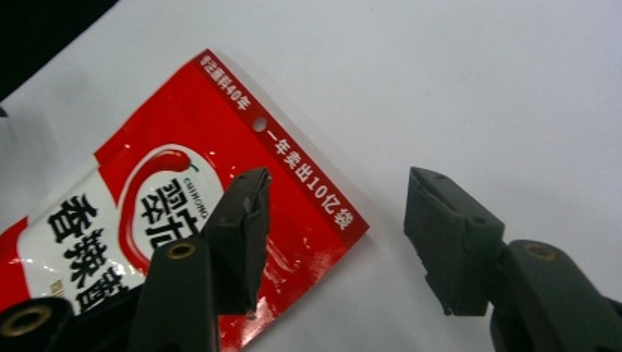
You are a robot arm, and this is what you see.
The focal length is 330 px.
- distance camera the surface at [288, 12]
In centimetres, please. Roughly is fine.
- ~20 centimetres.
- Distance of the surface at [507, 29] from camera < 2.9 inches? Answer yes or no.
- No.
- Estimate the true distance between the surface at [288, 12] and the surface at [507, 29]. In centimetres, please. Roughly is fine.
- ~12 centimetres.
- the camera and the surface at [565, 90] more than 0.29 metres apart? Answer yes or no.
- No.
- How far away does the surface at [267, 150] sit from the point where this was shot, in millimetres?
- ~160 millimetres.
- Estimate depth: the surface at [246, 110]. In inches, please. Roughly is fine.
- ~7 inches.
